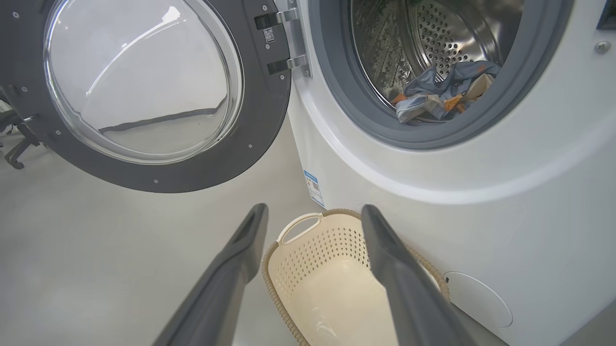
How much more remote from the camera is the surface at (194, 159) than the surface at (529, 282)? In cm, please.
20.3

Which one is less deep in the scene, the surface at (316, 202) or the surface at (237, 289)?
surface at (237, 289)

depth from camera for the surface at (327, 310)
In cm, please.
50.2

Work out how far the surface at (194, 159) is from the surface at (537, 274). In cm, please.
57.3

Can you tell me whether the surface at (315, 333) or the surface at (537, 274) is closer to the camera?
surface at (537, 274)

